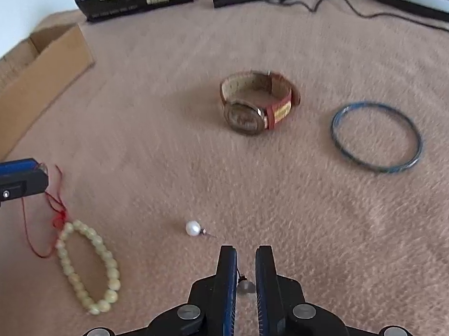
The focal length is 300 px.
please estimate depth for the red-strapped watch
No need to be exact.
21 centimetres

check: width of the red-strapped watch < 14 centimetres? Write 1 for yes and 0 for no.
1

